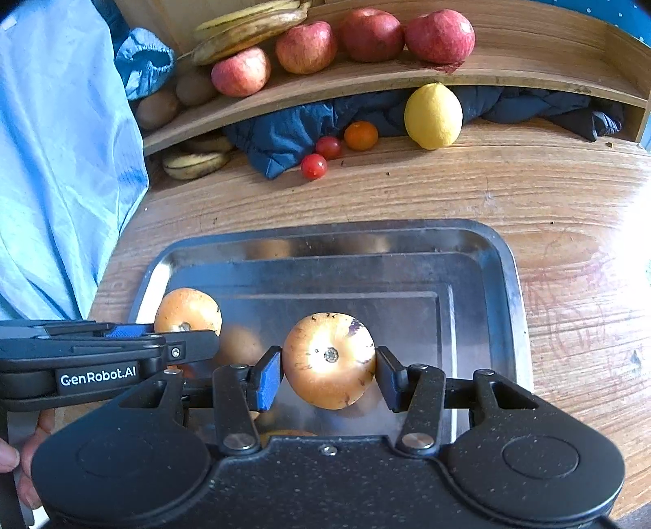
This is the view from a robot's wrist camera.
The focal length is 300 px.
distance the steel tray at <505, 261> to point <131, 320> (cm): 30
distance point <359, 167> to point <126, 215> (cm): 30
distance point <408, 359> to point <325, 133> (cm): 23
